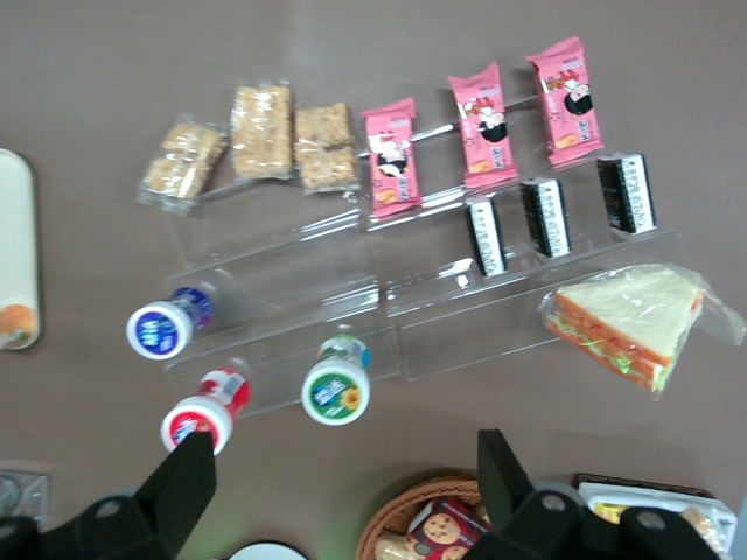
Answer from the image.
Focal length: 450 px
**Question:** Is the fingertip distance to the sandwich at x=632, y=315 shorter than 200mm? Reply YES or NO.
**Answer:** NO

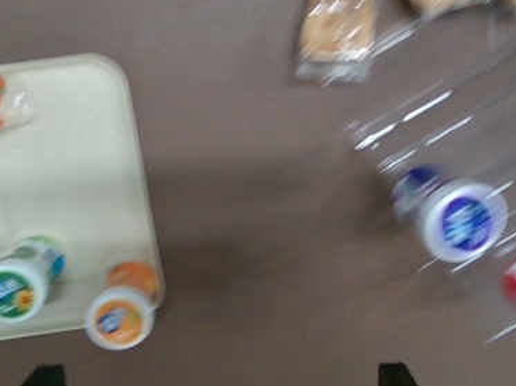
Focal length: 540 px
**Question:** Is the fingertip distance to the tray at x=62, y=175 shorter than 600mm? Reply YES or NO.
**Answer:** YES

